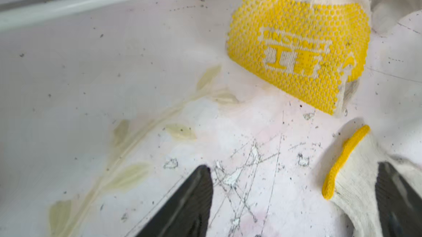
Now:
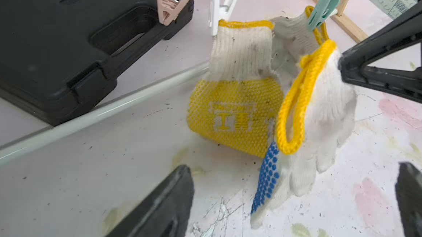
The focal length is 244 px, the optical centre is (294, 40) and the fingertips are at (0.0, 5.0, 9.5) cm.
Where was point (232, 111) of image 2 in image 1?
[292, 46]
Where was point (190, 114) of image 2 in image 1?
[231, 39]
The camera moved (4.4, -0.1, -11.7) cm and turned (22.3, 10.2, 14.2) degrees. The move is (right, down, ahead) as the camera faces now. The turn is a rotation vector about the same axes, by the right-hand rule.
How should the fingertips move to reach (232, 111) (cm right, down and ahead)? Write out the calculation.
Match in image 1: (292, 46)
Lens distortion: small, but non-square pixels can throw off triangulation
Depth ≈ 28.4 cm
Right of the camera ≈ -7.2 cm
Down from the camera ≈ 7.8 cm
From the fingertips = (right, down, depth) - fingertips = (-7.2, 7.8, 28.4) - (0.0, 5.0, 9.5) = (-7.2, 2.8, 18.9) cm
Between the fingers? no
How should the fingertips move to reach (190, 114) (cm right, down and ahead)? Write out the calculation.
Match in image 1: (231, 39)
Lens distortion: small, but non-square pixels can throw off triangulation
Depth ≈ 27.6 cm
Right of the camera ≈ -11.7 cm
Down from the camera ≈ 7.9 cm
From the fingertips = (right, down, depth) - fingertips = (-11.7, 7.9, 27.6) - (0.0, 5.0, 9.5) = (-11.7, 2.9, 18.1) cm
Between the fingers? no
